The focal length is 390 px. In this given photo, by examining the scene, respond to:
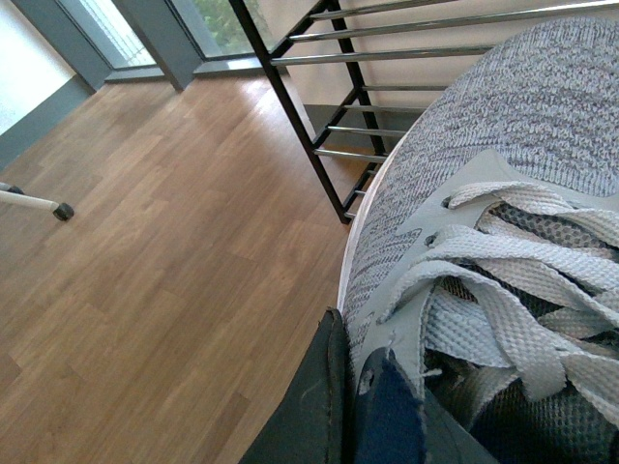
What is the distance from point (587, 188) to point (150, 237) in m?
1.119

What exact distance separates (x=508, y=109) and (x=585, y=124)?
0.067ft

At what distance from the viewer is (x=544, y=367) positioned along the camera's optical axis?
7.3 centimetres

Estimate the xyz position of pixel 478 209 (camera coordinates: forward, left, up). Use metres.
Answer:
(0.087, -0.038, 0.006)

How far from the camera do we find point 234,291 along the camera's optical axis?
819mm

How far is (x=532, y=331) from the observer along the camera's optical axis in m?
0.070

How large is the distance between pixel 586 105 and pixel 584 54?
0.086 feet

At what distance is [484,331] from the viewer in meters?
0.073

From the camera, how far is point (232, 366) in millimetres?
700

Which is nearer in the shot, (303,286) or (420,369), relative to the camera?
(420,369)

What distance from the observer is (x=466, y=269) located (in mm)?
77

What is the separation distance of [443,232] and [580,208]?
0.101 feet

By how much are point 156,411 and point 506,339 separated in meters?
0.773

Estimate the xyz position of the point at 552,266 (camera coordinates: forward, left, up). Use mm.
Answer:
(75, -48, -6)

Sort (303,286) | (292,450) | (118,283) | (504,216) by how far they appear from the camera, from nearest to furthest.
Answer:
(292,450) → (504,216) → (303,286) → (118,283)

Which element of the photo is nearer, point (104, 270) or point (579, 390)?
point (579, 390)

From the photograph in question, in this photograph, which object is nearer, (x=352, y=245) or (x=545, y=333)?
(x=545, y=333)

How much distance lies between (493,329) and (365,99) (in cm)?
69.1

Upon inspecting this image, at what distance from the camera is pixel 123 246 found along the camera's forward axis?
43.63 inches

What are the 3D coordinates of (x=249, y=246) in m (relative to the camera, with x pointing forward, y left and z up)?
(0.897, 0.140, -0.019)

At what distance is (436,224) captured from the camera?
3.60 inches

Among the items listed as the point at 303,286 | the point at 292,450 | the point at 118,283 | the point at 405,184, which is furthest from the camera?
the point at 118,283

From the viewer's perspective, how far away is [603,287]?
0.076 meters
